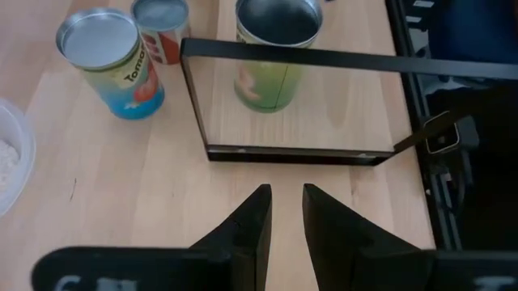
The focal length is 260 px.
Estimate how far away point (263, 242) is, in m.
0.071
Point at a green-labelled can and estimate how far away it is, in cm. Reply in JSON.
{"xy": [278, 23], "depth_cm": 19.8}
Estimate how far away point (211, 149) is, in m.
0.267
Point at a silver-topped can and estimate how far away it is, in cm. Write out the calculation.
Position in the image: (98, 41)
Edge pixels: (89, 83), (139, 40)
Size in pixels = sqrt((139 - 89)**2 + (83 - 40)**2) = 66 px
Real size ~ 6.2 cm
Depth = focal length * real size / size in pixels = 260 * 6.2 / 66 = 24.4 cm
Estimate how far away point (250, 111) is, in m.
0.278
